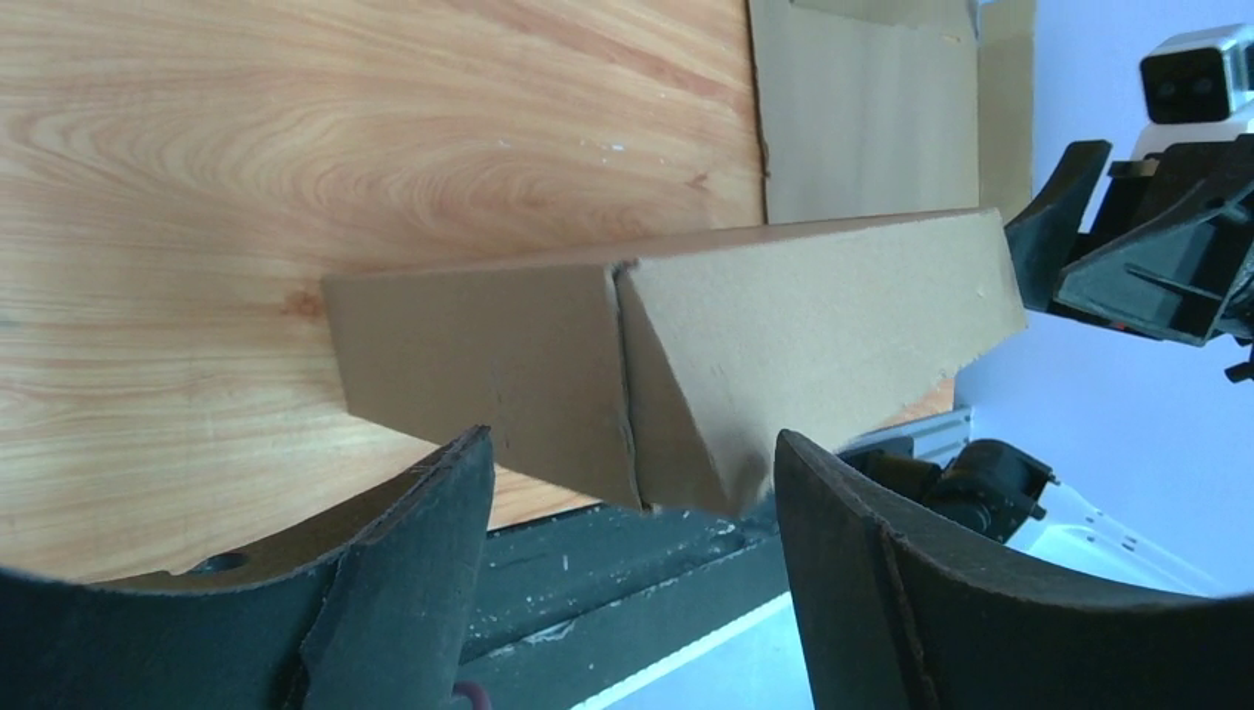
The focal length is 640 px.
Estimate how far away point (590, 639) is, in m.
0.382
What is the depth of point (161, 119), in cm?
22.4
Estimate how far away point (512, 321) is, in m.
0.170
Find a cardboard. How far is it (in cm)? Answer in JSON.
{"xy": [638, 354], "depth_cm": 14.1}
